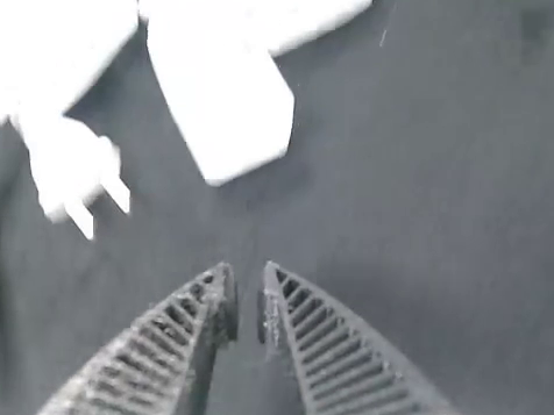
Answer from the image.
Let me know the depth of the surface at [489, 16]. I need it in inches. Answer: Approximately 7.8 in
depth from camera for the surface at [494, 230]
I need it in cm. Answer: Approximately 17.2 cm
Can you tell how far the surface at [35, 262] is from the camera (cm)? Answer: Approximately 15.7 cm
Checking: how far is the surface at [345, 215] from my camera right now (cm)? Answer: Approximately 16.9 cm
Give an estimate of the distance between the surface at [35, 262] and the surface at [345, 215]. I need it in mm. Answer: Approximately 95 mm
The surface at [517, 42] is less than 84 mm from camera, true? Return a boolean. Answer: False
